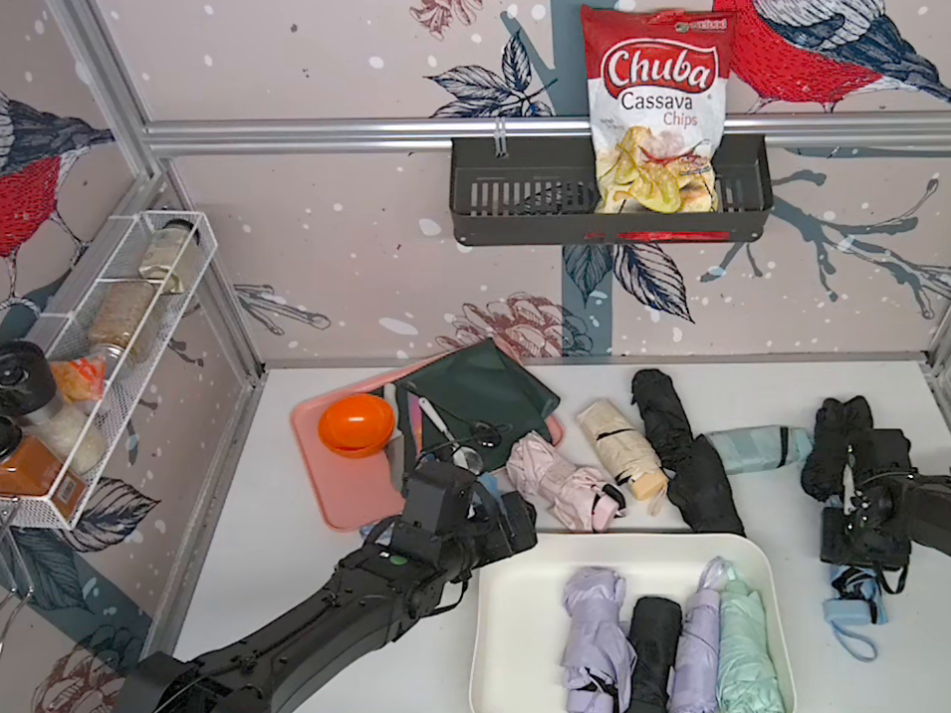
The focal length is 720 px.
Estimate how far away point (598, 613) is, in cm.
88.6
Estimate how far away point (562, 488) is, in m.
1.005
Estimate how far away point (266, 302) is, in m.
1.191
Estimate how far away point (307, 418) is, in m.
1.149
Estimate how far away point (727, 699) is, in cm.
81.0
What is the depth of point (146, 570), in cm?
99.5
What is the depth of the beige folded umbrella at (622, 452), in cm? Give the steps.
Edges: (585, 405), (659, 498)
Physical size ≈ 18.3 cm
Apparent size = √((659 - 585)² + (498 - 405)²) = 119 px
Distance from the camera = focal length × physical size / apparent size = 720 × 18.3 / 119 = 110.7 cm
